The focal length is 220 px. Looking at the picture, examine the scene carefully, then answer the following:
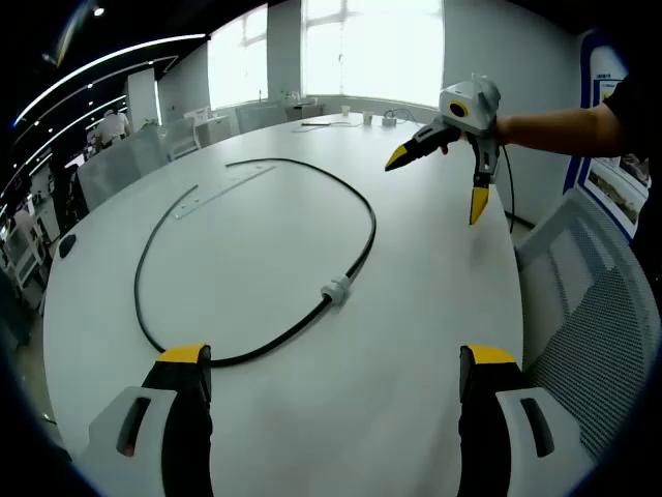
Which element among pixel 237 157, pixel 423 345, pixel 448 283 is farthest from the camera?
pixel 237 157

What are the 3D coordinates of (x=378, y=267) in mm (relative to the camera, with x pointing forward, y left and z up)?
(263, -53, -20)

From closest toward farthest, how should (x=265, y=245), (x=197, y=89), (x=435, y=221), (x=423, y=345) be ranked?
(x=423, y=345) < (x=265, y=245) < (x=435, y=221) < (x=197, y=89)

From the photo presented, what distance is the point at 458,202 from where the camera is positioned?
0.407 meters

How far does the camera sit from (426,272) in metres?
0.255

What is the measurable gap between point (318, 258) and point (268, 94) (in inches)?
137.61

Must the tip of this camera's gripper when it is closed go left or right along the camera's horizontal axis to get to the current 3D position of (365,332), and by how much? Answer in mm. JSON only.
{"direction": "right", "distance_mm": 26}

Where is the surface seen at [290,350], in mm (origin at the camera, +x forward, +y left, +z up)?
(182, 41, -91)

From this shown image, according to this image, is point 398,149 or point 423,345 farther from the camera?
point 398,149

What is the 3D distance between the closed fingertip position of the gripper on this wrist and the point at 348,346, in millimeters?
77

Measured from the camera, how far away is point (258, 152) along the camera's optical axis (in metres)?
0.665

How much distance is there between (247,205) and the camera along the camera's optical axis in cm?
38.0

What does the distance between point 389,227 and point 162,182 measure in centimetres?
70.3

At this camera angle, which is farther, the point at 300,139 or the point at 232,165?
the point at 300,139

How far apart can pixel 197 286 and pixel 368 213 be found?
11.03 inches

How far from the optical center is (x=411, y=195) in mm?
416

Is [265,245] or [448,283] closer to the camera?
[448,283]

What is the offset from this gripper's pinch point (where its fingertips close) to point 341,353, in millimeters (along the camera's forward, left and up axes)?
(65, -3, -33)

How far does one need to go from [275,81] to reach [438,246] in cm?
343.6

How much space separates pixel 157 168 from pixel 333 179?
870mm

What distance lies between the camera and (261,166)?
1.794 feet

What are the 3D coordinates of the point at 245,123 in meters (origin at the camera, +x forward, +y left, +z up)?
(1.624, 0.805, 1.147)

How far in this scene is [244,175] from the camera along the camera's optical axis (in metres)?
0.499

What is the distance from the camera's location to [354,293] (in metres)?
0.234

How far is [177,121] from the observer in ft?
7.164

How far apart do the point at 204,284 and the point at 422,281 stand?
10.51 inches

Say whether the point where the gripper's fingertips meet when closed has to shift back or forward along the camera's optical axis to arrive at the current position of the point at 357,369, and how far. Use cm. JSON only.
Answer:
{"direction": "forward", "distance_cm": 5.4}
